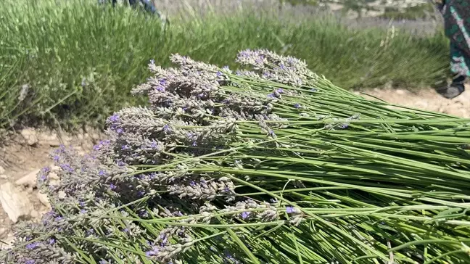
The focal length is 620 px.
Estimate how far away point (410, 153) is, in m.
2.409
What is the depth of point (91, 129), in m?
3.391
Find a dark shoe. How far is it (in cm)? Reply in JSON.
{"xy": [453, 88], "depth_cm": 489.8}
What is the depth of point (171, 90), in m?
2.737
